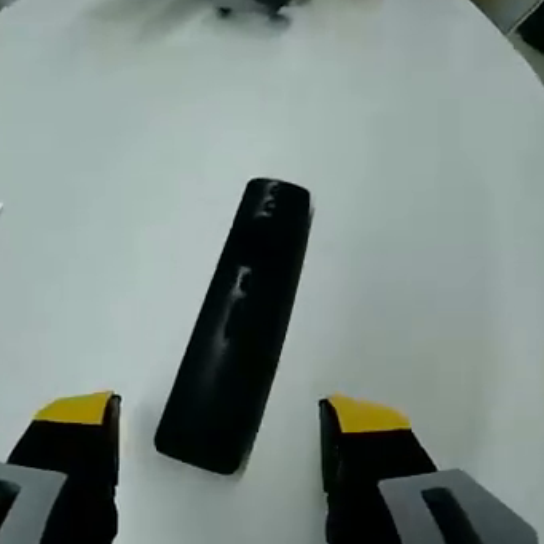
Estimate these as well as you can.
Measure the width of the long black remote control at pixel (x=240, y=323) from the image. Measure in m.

My estimate is 0.041 metres.

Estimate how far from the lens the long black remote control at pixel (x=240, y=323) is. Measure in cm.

Estimated at 14.7 centimetres.

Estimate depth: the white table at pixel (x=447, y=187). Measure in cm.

I'd estimate 20.0 centimetres.

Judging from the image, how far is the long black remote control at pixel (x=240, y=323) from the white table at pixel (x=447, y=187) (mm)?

Roughly 175 millimetres in a straight line.

